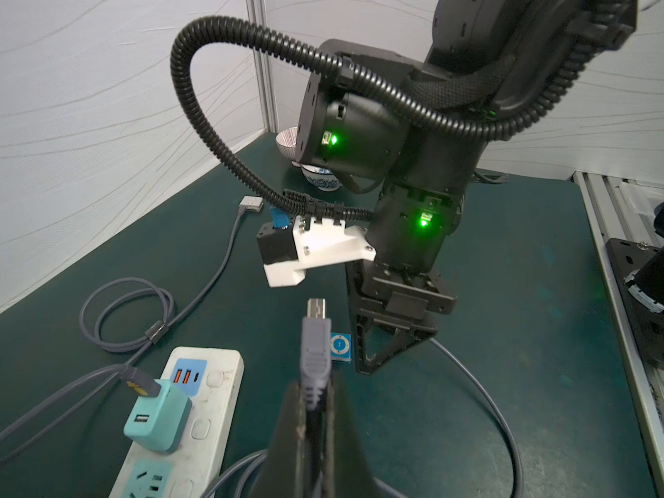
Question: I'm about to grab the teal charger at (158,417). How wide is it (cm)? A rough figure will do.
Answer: 4 centimeters

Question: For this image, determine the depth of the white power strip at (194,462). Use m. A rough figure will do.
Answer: 0.23 meters

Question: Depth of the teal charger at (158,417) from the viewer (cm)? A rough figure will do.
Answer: 22 centimeters

